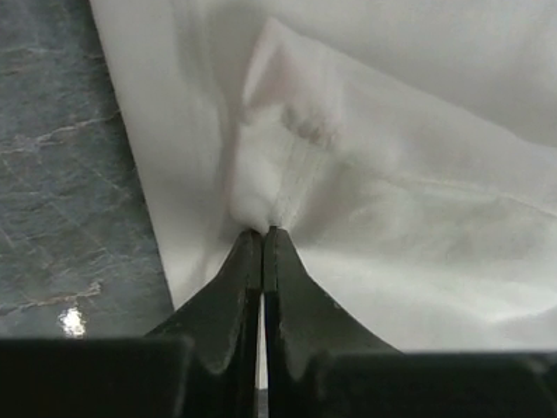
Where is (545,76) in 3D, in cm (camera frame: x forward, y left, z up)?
(12.9, -6.3, 3.1)

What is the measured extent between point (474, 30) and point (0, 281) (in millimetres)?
142

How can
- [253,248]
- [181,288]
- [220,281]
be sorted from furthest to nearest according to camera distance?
[181,288], [253,248], [220,281]

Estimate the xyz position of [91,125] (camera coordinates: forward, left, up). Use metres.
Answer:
(0.126, 0.043, 0.019)

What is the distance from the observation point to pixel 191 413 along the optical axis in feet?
0.13

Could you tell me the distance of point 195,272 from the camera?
16.4 cm

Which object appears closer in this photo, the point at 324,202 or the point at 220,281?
the point at 220,281

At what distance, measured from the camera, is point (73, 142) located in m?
0.13

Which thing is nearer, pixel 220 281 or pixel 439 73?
pixel 220 281

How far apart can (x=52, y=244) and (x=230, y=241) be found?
0.160 feet

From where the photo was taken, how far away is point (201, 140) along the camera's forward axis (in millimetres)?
131

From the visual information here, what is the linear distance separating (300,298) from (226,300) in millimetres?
13

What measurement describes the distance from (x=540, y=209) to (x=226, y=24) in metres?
0.09

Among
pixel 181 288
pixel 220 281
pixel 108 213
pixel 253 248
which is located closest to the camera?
pixel 220 281

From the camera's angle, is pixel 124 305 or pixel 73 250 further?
pixel 124 305

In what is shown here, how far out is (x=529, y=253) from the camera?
0.15 metres

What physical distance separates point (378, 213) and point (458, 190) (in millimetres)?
20

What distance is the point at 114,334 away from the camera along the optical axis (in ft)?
0.60

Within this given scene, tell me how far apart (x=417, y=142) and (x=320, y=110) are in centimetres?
2.5

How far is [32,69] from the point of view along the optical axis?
11.4cm

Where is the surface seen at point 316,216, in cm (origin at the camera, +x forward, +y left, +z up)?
(14.3, -1.0, -0.2)

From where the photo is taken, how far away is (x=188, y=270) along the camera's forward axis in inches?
6.40

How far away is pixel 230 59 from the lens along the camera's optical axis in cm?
11.7
